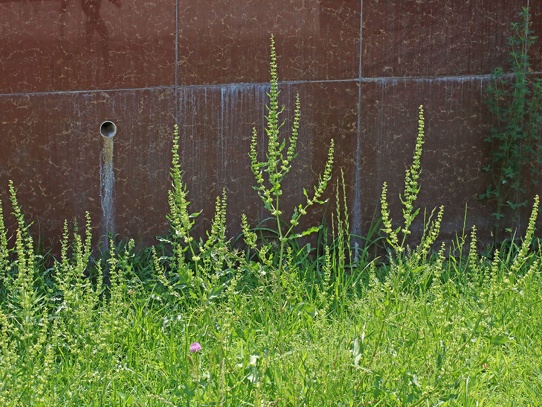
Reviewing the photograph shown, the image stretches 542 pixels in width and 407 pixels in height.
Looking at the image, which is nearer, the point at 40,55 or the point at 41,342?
the point at 41,342

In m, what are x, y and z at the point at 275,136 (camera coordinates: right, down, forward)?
(0.02, -0.26, 2.31)

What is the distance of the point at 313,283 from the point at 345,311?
0.42 metres

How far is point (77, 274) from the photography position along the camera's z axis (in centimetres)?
294

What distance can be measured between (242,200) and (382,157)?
1040mm

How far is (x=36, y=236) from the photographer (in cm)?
399

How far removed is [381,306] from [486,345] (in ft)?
2.15

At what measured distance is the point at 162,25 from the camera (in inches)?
156

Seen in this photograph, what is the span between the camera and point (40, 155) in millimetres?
3955

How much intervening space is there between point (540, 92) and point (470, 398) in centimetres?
266

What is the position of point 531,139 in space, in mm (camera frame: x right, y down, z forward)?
(1889, -464, 4311)

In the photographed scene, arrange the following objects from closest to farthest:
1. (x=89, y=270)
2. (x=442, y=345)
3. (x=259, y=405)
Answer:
(x=259, y=405), (x=442, y=345), (x=89, y=270)

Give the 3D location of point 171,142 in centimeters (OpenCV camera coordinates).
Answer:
(-69, -42, 408)

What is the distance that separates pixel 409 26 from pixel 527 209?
5.20ft

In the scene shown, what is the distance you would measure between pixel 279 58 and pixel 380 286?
81.8 inches

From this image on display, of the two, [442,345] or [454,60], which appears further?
[454,60]

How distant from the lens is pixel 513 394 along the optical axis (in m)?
2.42

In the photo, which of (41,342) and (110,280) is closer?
(41,342)

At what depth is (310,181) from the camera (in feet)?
13.7

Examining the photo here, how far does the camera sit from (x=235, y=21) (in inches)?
158

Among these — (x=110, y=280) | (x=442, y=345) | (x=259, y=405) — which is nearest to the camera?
(x=259, y=405)

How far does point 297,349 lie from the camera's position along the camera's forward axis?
2280 mm

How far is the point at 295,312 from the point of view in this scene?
9.11 feet
